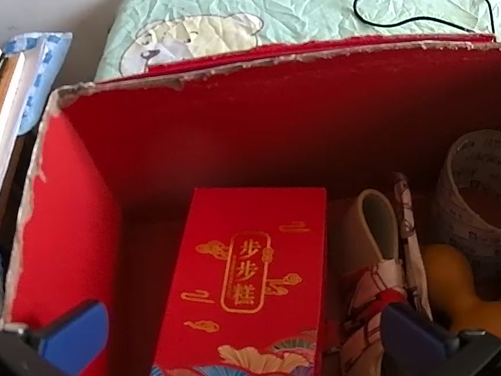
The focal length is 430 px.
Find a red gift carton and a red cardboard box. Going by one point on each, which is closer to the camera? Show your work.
Red gift carton: at (239, 346), depth ~ 19.7 cm
Red cardboard box: at (331, 116), depth ~ 22.2 cm
Compare the depths: 19.7 < 22.2
Answer: red gift carton
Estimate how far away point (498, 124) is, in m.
0.238
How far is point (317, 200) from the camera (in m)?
0.236
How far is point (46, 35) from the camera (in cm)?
49.7
